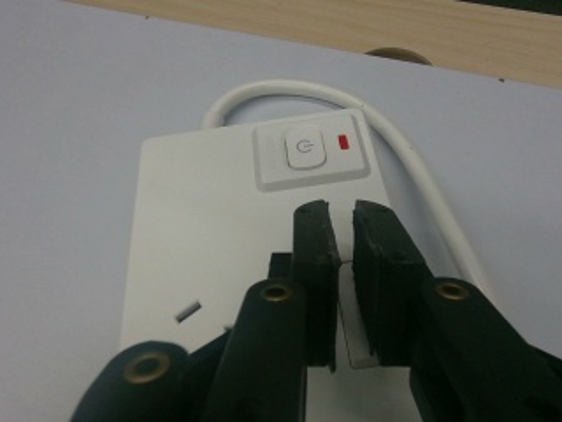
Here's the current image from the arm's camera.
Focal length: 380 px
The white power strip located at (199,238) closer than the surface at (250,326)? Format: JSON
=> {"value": false}
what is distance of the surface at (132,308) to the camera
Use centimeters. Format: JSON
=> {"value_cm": 11.4}
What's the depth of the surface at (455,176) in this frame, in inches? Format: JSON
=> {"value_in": 5.9}
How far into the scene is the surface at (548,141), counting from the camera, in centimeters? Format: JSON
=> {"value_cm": 15.3}
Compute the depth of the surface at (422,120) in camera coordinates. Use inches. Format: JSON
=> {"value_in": 6.6}
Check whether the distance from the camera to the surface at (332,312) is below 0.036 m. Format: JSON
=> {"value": false}
